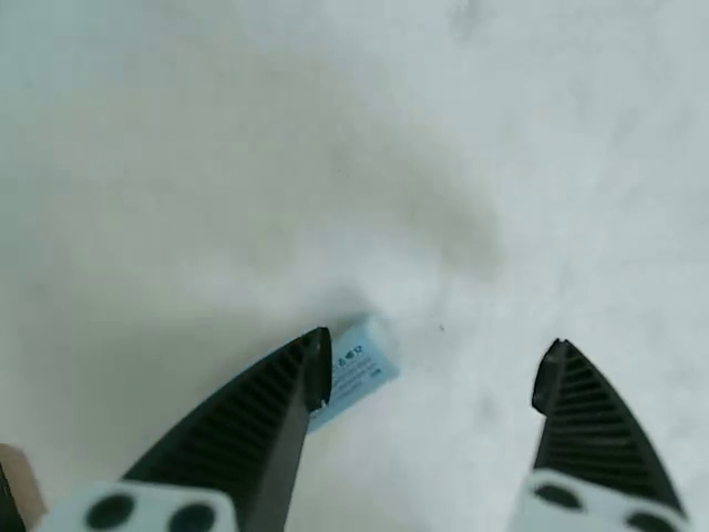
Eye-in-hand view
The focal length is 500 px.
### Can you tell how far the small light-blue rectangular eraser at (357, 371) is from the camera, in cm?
14.0 cm

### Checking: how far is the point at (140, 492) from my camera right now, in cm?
7.4 cm

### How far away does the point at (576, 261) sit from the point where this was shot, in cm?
14.1 cm

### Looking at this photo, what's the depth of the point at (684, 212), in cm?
13.5 cm

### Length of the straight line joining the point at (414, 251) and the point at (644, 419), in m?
0.087 m

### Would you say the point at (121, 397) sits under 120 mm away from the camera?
No

